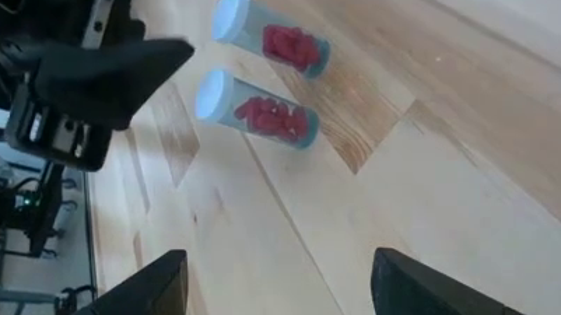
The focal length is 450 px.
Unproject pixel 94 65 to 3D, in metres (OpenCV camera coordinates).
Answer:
(-0.091, -0.045, 0.215)

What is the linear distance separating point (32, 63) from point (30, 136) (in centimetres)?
4.5

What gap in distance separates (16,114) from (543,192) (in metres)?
0.231

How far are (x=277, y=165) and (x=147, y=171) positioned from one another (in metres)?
0.212

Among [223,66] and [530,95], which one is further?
[223,66]

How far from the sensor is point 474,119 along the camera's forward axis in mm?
170

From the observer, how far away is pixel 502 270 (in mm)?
148

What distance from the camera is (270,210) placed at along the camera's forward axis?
255 mm

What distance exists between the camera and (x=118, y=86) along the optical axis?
0.224 meters

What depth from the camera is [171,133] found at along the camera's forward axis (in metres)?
0.402

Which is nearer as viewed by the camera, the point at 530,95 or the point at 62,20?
the point at 530,95

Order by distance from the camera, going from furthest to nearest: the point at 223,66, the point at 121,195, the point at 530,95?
1. the point at 121,195
2. the point at 223,66
3. the point at 530,95

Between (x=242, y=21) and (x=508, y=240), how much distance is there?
0.142 meters

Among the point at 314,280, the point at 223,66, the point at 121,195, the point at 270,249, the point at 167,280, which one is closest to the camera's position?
the point at 167,280

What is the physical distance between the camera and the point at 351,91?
226mm

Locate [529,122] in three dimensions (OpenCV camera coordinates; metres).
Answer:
(0.079, -0.011, 0.155)

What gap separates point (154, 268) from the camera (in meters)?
0.089

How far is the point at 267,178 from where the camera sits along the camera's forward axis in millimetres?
265

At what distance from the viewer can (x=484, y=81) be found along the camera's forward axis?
17.2cm

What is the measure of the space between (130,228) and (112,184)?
0.333 feet

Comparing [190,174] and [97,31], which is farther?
[190,174]

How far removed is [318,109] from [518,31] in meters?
0.100

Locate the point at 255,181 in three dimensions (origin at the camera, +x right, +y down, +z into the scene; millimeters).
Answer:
(-16, 15, 274)
